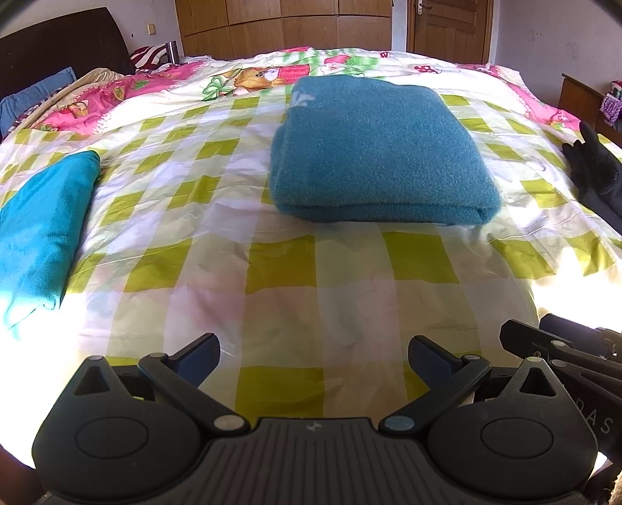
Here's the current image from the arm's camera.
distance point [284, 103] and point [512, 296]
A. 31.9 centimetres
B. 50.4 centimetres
B
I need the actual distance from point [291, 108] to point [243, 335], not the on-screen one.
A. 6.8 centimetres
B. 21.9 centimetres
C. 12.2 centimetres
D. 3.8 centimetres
B
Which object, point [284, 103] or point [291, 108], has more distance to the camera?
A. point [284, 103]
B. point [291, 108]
A
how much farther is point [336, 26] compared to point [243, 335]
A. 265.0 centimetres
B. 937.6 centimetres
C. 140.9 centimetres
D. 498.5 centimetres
C
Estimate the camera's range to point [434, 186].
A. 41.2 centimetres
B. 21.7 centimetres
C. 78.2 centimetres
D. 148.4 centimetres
B
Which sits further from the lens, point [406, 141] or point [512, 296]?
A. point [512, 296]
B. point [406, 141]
B
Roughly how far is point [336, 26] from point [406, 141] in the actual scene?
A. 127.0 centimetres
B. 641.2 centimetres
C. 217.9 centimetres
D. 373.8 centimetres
C
